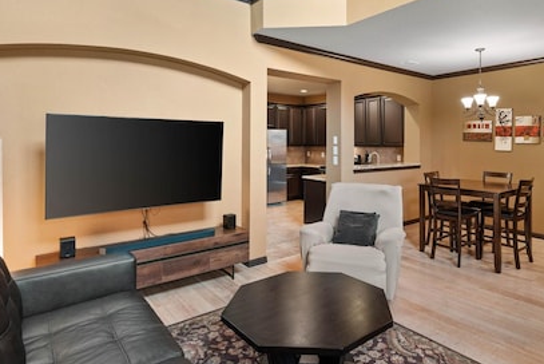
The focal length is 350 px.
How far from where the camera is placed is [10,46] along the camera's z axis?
288 cm

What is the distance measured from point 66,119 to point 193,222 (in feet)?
5.20

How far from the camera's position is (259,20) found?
3723 millimetres

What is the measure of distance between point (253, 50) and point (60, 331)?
3.06 m

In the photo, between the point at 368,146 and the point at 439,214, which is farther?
the point at 368,146

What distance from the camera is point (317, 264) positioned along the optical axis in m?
3.13

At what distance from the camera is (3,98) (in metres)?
3.09

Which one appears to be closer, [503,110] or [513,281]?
[513,281]

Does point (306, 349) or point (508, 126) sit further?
point (508, 126)

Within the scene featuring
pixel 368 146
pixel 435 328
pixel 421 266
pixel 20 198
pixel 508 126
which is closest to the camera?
pixel 435 328

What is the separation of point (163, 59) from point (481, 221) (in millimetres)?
3967

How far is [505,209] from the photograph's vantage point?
3.94 meters

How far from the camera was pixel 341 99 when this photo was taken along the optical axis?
15.8 ft

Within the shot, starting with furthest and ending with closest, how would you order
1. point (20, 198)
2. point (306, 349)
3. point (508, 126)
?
1. point (508, 126)
2. point (20, 198)
3. point (306, 349)

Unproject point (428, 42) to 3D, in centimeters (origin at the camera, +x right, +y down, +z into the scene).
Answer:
(189, -168, 390)

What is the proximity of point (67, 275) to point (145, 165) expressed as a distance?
1.28 metres

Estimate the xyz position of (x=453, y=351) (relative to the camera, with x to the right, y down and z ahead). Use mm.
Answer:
(1239, 1132, 2365)

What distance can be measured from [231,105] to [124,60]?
1164mm

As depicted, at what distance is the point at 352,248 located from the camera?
318 centimetres

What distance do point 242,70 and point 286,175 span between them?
15.9 ft

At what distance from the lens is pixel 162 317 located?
3.14 metres

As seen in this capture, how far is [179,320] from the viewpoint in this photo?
3.08 m

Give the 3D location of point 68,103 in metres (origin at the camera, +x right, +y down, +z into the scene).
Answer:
(-1.73, -0.70, 3.30)
